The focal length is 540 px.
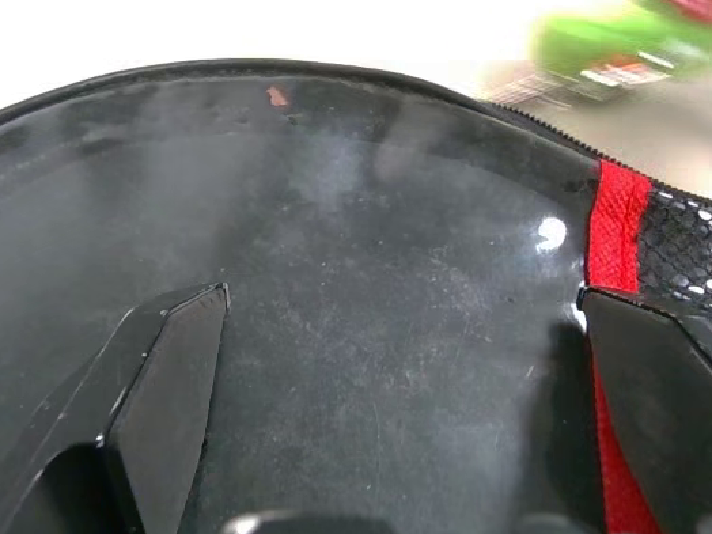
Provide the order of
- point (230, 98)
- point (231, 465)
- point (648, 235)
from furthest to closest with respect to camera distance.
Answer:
point (230, 98), point (648, 235), point (231, 465)

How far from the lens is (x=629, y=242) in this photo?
0.375 feet

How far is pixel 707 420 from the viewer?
67 mm

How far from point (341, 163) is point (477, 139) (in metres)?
0.034

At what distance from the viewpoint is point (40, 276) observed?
4.46 inches

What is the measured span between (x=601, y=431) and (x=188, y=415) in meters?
0.070

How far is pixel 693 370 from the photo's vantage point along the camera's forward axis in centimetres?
7.0

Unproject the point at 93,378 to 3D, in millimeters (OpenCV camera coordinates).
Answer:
(-32, 14, 65)

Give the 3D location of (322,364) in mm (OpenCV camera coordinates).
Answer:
(-6, 19, 103)

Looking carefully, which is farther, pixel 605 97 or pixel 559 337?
pixel 605 97

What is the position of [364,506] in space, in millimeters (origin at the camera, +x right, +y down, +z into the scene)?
(1, 40, 89)

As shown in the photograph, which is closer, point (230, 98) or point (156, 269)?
point (156, 269)

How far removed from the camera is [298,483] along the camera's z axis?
0.092 meters

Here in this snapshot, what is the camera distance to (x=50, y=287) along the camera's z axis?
0.111m

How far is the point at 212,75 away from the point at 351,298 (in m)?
0.077

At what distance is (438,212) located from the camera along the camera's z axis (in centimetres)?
12.4

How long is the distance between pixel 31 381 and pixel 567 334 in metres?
0.102

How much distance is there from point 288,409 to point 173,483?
28mm

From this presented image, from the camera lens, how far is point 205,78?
0.145 meters

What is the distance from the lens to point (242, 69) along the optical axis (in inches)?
5.70

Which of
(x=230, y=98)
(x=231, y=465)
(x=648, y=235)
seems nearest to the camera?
(x=231, y=465)

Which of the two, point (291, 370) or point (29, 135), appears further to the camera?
point (29, 135)

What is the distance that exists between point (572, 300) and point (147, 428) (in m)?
0.084
